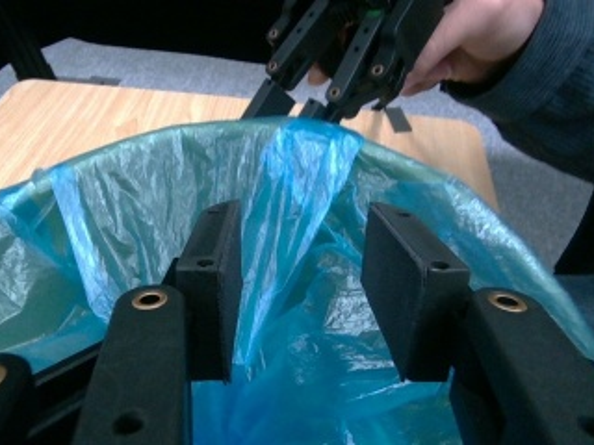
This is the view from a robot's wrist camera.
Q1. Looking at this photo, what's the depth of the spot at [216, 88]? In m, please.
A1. 1.407

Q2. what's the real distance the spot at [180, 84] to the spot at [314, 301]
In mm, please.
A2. 1423

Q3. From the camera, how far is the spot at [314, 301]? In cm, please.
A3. 16.3

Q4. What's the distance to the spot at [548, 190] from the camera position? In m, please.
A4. 1.222

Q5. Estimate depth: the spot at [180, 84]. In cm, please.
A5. 141.4

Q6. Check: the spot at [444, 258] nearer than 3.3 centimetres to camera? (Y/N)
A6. N

